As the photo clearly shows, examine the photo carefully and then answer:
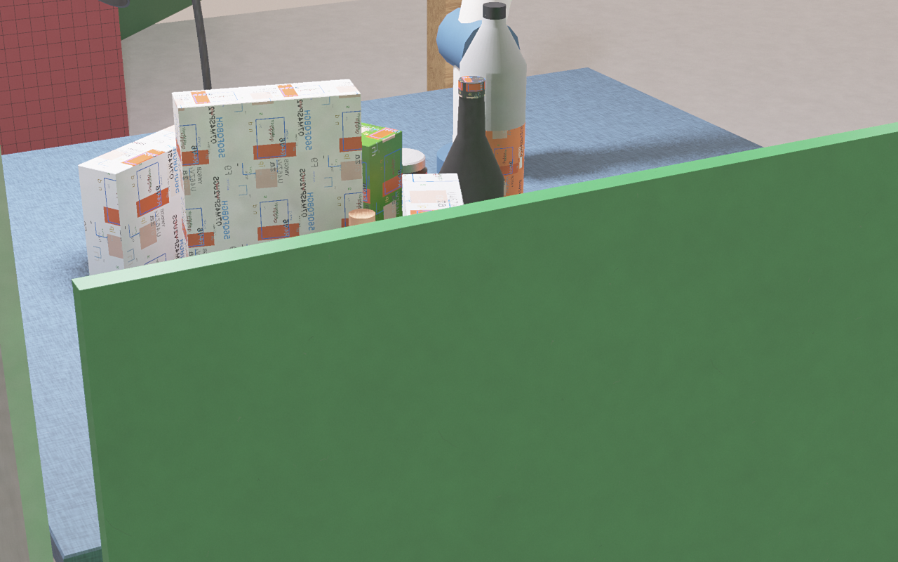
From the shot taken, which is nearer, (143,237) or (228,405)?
(228,405)

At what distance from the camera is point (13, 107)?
453.3 centimetres

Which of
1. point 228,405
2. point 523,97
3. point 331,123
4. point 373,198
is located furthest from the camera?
point 523,97

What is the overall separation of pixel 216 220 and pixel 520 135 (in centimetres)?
47.1

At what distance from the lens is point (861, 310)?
1.337 metres

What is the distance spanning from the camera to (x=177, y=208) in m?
1.756

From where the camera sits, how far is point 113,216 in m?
1.671

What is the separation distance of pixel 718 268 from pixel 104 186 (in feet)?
2.502

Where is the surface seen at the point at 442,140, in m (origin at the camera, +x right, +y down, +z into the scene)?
(-0.011, -0.227, 2.342)

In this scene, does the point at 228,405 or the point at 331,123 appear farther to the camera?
the point at 331,123

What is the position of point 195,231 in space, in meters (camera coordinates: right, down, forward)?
(-0.286, -0.056, 1.637)

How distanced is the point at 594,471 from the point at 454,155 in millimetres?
493

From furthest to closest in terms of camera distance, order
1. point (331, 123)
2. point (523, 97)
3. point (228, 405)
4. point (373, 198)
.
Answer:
point (523, 97)
point (373, 198)
point (331, 123)
point (228, 405)

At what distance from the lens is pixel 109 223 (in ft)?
5.506

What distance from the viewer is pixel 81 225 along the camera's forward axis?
6.566 feet

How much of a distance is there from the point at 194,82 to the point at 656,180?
14.416ft

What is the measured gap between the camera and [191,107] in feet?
5.180

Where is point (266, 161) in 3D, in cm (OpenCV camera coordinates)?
(-20.4, -13.3, 162.8)

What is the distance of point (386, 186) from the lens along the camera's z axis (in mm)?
1779

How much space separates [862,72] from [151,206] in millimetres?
4335

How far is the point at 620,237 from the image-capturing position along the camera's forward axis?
1167mm

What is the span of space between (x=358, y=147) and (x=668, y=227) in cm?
55.5
